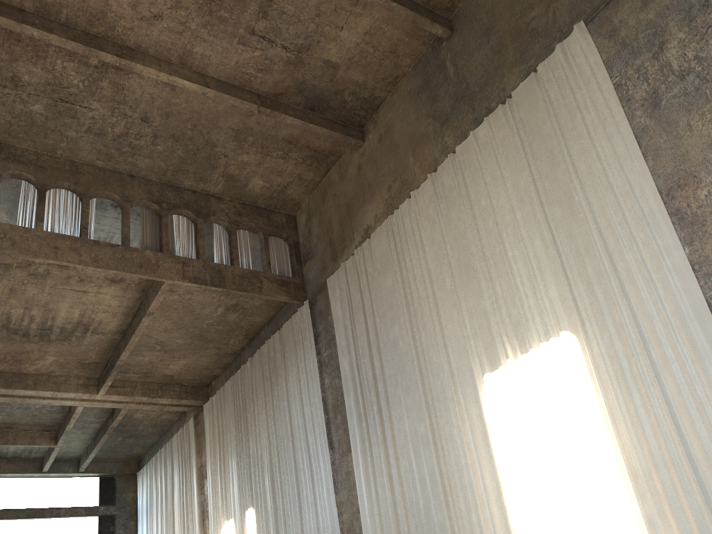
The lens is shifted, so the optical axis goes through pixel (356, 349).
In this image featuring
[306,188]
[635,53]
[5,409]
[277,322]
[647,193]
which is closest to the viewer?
[647,193]

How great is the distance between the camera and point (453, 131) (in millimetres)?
11526

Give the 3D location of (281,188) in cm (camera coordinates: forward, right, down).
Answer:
(1580, -191, -418)

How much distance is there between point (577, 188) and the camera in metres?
8.78

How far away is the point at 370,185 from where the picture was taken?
13817mm

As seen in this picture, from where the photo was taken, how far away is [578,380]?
8.40 metres

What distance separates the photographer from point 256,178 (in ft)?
50.3

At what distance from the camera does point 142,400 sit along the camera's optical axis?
20.3 meters

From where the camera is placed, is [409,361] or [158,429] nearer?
[409,361]

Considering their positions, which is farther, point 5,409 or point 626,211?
point 5,409

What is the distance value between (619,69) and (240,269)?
372 inches

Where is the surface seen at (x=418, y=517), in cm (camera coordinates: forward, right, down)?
(1094, 111, 301)

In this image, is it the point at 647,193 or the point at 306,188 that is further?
the point at 306,188

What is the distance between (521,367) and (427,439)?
8.09 ft

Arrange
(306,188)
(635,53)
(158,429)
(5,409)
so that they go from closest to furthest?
(635,53) → (306,188) → (5,409) → (158,429)

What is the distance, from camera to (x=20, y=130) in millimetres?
12915

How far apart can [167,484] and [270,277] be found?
38.9 ft

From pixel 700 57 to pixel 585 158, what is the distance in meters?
1.75

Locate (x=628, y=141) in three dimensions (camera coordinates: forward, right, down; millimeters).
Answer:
(8191, 3649, -2790)

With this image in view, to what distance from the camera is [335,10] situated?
11.5 meters

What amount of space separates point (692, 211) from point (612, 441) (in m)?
3.02

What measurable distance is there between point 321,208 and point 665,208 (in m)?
9.53

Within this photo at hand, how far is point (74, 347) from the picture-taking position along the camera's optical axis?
1734 cm
